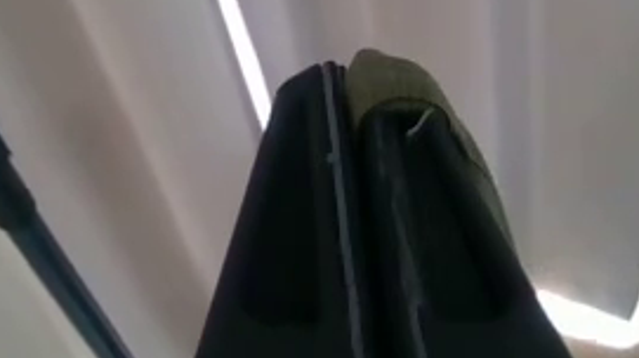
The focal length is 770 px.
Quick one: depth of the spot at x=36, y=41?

59.3 centimeters

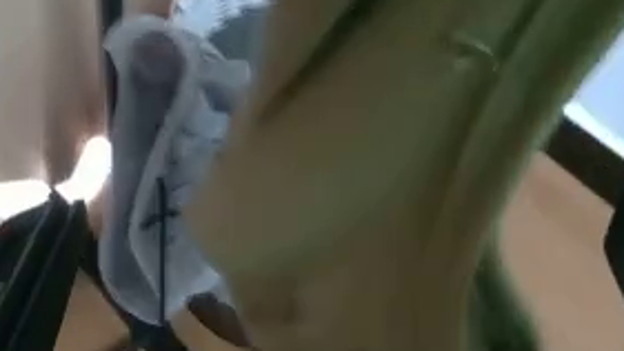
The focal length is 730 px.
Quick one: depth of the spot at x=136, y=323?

92.7 centimeters

